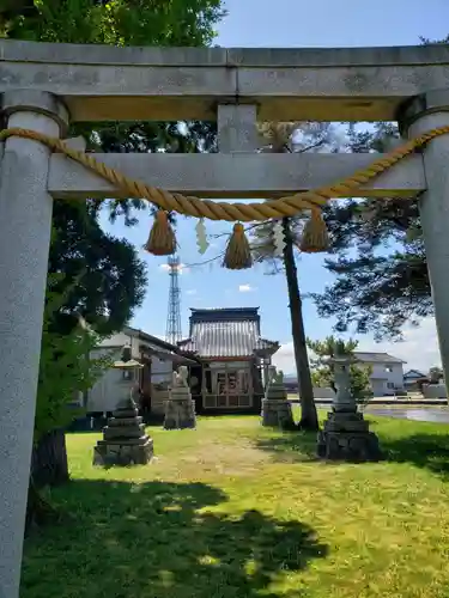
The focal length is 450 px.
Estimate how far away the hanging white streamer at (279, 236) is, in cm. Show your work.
Endpoints: (277, 221), (281, 256)
Real size ≈ 24.7 cm
Size in the image = √((281 - 277)² + (256 - 221)²) = 35 px
Depth = focal length · real size / size in the image = 450 · 24.7 / 35 = 317.6 cm
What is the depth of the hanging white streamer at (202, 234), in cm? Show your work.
Endpoints: (198, 219), (204, 253)
Real size ≈ 21.4 cm
Size in the image = √((204 - 198)² + (253 - 219)²) = 35 px
Depth = focal length · real size / size in the image = 450 · 21.4 / 35 = 275.1 cm
